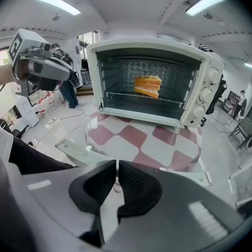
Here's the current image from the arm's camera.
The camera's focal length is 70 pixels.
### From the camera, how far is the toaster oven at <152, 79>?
22.4 centimetres

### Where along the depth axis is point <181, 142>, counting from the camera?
22.2 centimetres

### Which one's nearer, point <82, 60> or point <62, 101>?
point <62, 101>

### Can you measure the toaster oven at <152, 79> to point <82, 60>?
445.3 centimetres

